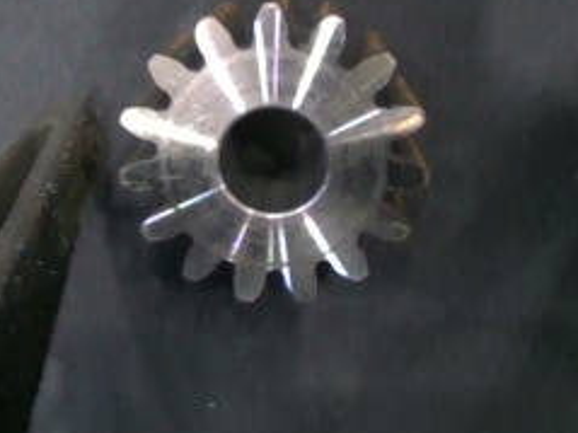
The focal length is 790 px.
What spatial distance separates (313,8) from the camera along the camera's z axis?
0.123 meters

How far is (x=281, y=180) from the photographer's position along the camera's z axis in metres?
0.122

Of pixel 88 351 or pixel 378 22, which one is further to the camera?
pixel 88 351

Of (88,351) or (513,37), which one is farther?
(88,351)

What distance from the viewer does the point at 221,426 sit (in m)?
0.150

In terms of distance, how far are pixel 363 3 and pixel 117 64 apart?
0.135 ft

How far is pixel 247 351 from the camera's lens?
5.68 inches

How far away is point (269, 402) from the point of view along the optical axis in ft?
0.485

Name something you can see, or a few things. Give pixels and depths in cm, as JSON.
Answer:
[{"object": "loose gear", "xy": [279, 175], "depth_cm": 12.3}]

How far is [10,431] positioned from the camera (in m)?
0.091

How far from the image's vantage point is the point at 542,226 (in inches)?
5.29

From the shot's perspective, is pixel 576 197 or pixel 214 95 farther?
pixel 576 197

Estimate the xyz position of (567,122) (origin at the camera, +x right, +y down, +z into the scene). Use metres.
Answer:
(0.046, -0.016, 0.128)

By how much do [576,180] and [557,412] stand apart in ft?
0.147

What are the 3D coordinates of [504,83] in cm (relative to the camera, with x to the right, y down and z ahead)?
(3.5, -2.2, 12.6)

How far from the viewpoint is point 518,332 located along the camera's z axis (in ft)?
0.464

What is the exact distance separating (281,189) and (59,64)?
4.2cm

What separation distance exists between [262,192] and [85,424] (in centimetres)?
6.2
